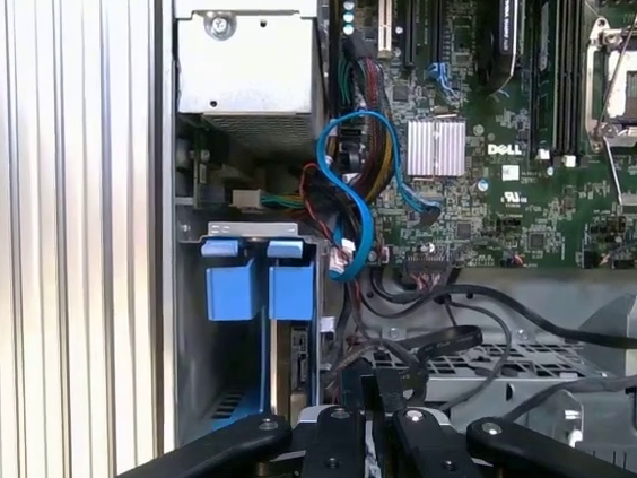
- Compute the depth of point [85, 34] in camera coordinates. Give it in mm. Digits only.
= 379
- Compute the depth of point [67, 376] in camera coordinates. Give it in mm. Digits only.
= 391
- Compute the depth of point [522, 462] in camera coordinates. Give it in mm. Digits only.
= 90
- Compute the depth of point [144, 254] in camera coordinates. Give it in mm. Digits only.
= 384
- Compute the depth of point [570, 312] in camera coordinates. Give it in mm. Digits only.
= 355
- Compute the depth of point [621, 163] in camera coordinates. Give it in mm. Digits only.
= 338
